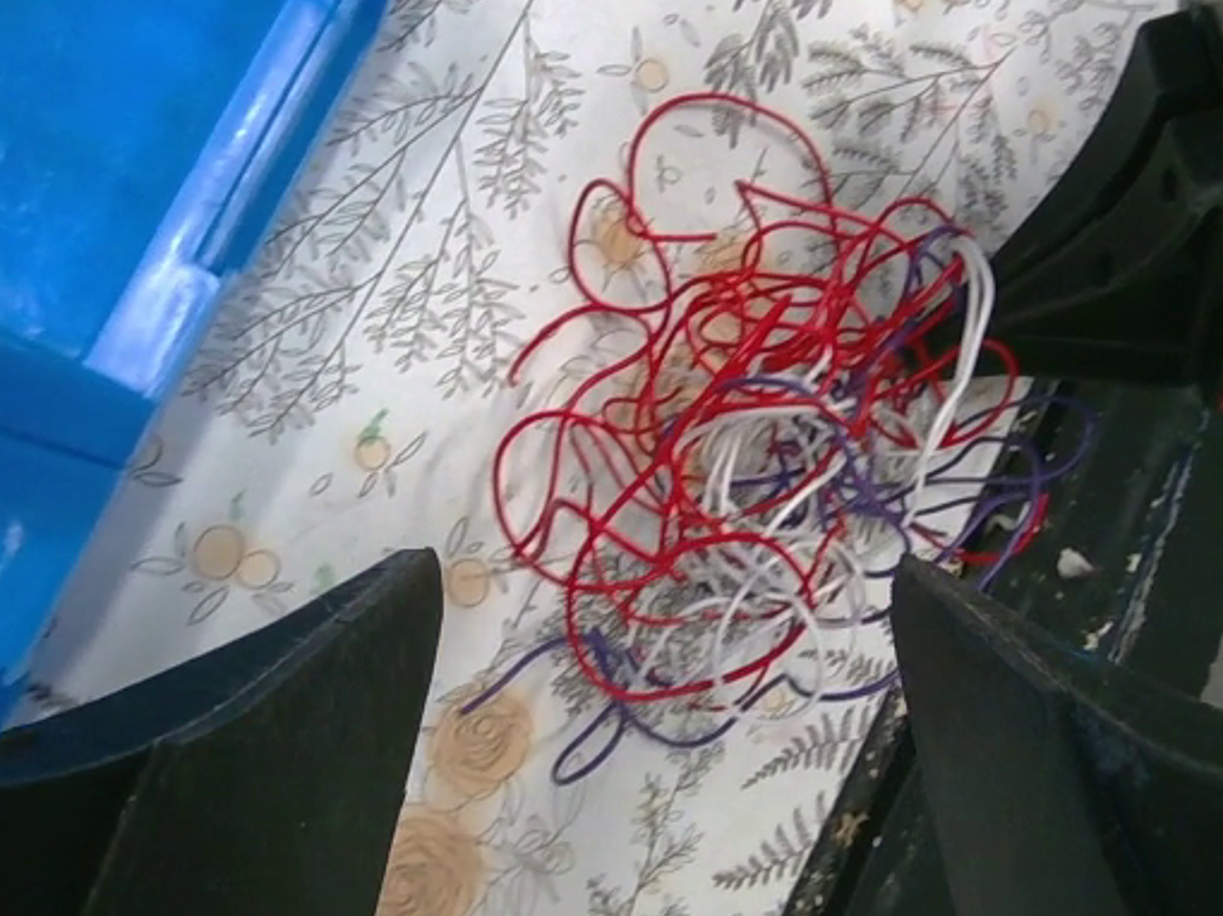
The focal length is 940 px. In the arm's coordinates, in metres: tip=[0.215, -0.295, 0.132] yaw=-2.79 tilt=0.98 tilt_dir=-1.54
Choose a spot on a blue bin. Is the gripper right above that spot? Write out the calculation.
Blue bin: at (147, 46)
Going straight down, the gripper lands at: (489, 542)
Offset right in the picture ~ -0.083 m
Offset up in the picture ~ 0.116 m
Picture right, in the arm's axes = (cos(yaw), sin(yaw)) = (cos(-2.79), sin(-2.79)) = (-0.939, -0.344)
Picture up, in the arm's axes = (-sin(yaw), cos(yaw)) = (0.344, -0.939)
Move = offset right * picture right + offset up * picture up = -0.083 * (-0.939, -0.344) + 0.116 * (0.344, -0.939) = (0.118, -0.080) m
Target = tip + move = (0.215, -0.295) + (0.118, -0.080) = (0.333, -0.375) m
Length of the move = sqrt(0.118**2 + (-0.080)**2) = 0.143 m
Lined up (within 0.02 m)? 0.143 >= 0.02, so no
